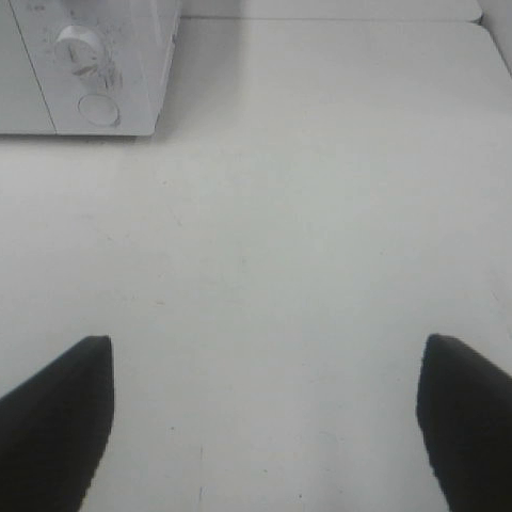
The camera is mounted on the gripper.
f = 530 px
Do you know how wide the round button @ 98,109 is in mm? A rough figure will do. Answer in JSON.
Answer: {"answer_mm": 36}
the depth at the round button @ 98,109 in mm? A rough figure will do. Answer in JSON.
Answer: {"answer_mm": 488}
